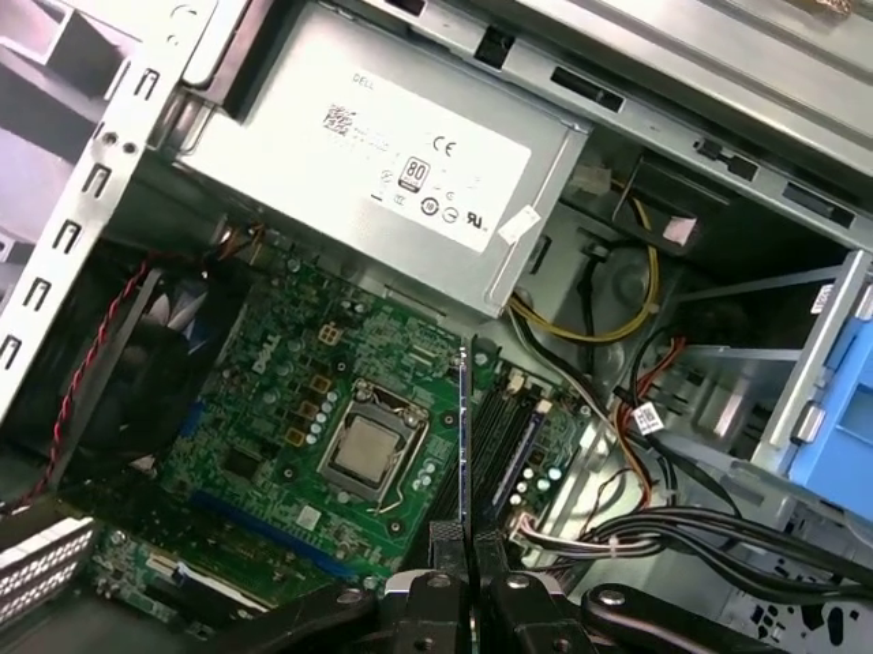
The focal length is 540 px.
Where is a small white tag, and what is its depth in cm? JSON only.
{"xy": [525, 218], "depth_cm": 19.8}
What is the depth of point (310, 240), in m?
0.28
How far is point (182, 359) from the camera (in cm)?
25.3
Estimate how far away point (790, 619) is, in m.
0.31
